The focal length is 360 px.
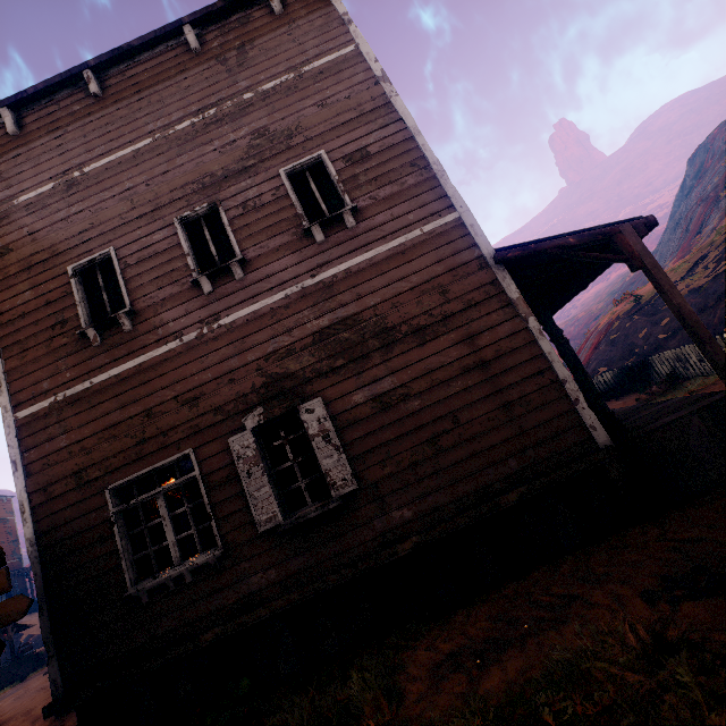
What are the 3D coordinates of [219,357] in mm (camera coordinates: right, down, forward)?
(-2228, -79, 5637)

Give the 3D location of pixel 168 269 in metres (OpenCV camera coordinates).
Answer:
(-3.26, -1.57, 6.08)

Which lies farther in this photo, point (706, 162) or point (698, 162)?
point (698, 162)

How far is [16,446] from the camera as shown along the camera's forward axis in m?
5.62

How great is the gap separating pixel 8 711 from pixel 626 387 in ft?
75.6

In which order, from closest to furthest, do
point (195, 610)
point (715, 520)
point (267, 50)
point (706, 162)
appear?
point (715, 520) < point (195, 610) < point (267, 50) < point (706, 162)

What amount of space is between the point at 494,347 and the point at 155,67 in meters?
8.41

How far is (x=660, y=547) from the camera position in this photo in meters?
3.86

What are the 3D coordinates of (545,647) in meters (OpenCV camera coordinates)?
(1.60, 2.50, 3.19)

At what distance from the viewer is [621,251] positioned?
5.25 meters

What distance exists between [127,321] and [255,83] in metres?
4.99

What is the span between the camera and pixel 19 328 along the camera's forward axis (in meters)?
6.12

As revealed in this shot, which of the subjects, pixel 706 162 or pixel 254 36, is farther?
pixel 706 162

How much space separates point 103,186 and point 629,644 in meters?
9.30

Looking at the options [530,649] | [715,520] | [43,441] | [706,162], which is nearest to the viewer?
[530,649]

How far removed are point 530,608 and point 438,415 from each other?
2356 millimetres

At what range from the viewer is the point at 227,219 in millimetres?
6184

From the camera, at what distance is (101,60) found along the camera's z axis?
702cm

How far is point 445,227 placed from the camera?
5.74 metres

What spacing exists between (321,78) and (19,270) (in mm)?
6380

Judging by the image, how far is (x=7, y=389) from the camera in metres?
5.87

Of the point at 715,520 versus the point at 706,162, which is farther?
the point at 706,162

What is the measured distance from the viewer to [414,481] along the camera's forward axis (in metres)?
4.94
